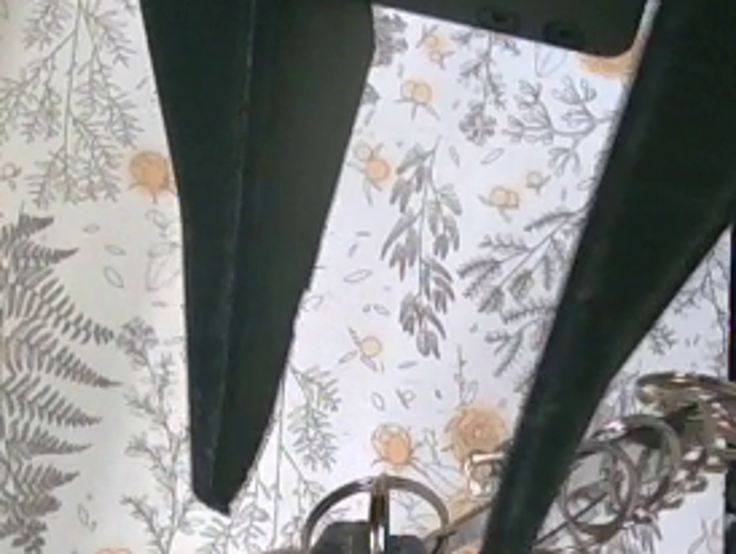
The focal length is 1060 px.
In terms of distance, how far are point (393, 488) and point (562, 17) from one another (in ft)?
1.075

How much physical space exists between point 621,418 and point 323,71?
37.0 cm

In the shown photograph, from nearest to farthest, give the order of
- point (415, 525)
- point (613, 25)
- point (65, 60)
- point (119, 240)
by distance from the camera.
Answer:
point (613, 25)
point (415, 525)
point (119, 240)
point (65, 60)

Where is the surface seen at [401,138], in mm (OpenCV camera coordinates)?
(16, -65, 525)

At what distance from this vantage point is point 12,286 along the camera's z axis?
481 mm

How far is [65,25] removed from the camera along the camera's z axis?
534mm

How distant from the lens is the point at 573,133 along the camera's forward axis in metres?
0.533

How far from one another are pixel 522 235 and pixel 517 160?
4.0cm

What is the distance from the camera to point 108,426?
45.9 centimetres

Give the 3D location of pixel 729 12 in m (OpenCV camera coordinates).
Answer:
(0.032, -0.023, 0.096)

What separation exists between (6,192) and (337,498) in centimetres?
20.9

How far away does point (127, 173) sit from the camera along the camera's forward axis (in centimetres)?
50.7

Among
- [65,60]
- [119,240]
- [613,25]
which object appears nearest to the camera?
[613,25]

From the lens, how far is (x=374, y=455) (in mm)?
462

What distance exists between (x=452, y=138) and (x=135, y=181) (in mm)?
153

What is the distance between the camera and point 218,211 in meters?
0.118

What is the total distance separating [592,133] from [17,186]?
0.277m

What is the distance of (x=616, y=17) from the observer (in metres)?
0.150

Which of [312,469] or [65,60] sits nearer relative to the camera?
[312,469]

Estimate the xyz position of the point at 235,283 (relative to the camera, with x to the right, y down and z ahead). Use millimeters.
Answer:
(-15, 1, 122)

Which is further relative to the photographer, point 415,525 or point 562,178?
point 562,178

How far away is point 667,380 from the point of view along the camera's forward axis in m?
0.480

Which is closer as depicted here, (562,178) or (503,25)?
(503,25)
